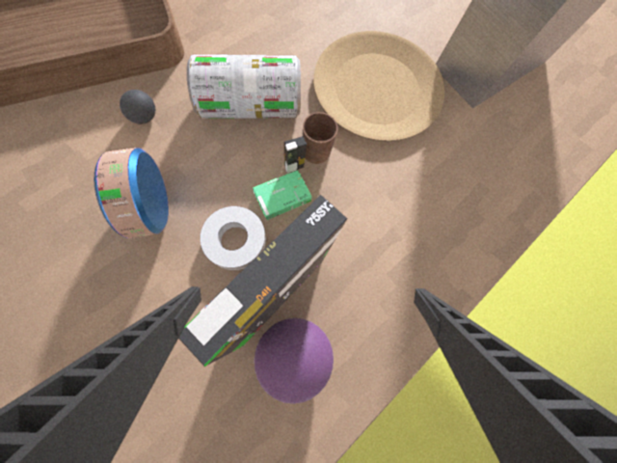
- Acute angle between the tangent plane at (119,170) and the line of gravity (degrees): 86
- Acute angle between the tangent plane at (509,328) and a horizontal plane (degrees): 0
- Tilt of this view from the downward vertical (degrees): 17
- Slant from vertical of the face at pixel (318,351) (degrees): 52
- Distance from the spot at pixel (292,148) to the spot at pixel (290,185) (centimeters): 4.5
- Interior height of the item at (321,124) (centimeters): 4.5
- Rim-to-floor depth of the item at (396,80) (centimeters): 1.0
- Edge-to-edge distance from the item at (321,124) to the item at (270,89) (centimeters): 2.0
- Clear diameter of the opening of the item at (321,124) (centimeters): 3.6
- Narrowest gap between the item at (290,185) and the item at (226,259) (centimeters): 0.8
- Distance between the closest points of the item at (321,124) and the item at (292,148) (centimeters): 0.5
